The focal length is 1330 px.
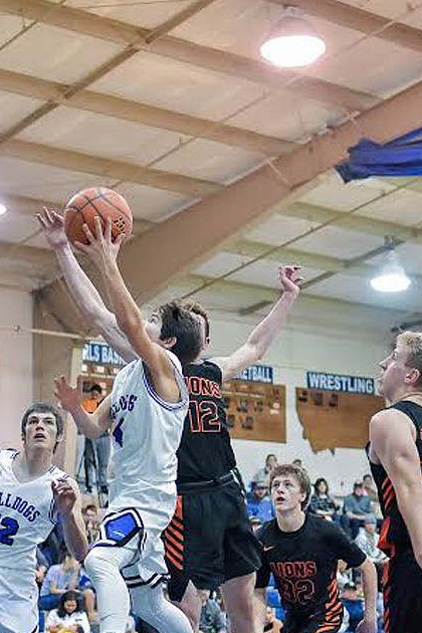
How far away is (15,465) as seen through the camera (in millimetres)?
6878

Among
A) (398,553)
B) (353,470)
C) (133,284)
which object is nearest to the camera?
(398,553)

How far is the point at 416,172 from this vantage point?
54.9 ft

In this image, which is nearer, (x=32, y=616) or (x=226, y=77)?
(x=32, y=616)

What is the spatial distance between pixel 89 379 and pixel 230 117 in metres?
7.10

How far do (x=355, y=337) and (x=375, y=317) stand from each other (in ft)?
2.01

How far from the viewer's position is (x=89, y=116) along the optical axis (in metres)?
19.0

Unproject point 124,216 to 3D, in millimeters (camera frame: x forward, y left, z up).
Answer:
(6472, 422, 484)

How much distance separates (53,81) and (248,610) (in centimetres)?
1218

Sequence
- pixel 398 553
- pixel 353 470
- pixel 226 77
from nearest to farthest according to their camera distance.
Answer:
pixel 398 553 < pixel 226 77 < pixel 353 470

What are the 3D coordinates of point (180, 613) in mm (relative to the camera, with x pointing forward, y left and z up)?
(6160, 143, -1395)

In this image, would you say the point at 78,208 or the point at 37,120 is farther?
the point at 37,120

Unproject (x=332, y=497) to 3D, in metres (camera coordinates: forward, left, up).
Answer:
(26.19, -2.40, -3.59)

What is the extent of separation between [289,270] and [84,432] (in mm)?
1708

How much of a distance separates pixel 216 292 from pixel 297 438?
366 centimetres

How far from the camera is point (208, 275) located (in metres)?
25.4

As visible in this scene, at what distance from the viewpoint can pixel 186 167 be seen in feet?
68.2

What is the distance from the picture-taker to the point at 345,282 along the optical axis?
26.6 m

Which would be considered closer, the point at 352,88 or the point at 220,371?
the point at 220,371

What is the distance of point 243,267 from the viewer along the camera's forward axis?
2515 cm

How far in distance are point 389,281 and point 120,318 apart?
17989mm

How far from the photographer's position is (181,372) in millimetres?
6163

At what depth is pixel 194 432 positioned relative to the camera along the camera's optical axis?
671 cm
